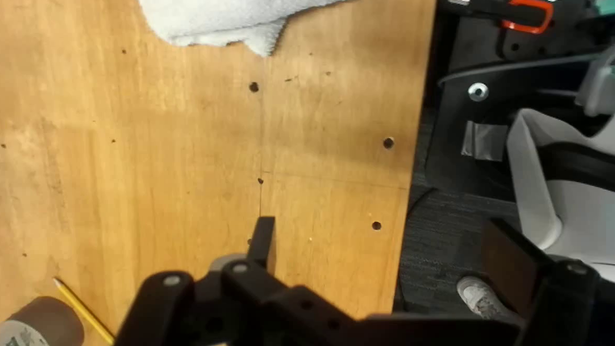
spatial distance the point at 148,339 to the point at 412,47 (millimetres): 298
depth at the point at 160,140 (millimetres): 391
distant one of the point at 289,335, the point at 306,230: point at 306,230
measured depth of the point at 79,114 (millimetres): 402
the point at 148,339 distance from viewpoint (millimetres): 85
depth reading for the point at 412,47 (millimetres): 317
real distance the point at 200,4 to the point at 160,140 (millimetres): 139
